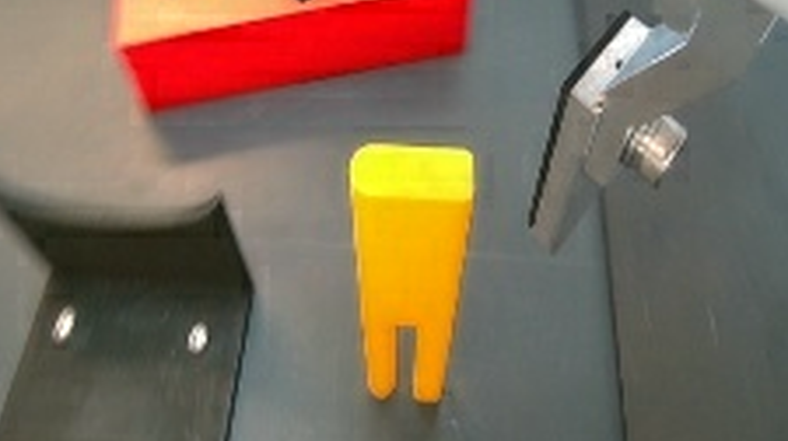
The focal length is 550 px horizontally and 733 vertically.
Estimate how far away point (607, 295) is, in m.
0.32
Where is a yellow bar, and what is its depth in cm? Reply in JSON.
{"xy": [411, 204], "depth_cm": 17.2}
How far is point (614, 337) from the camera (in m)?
0.31
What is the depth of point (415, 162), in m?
0.17
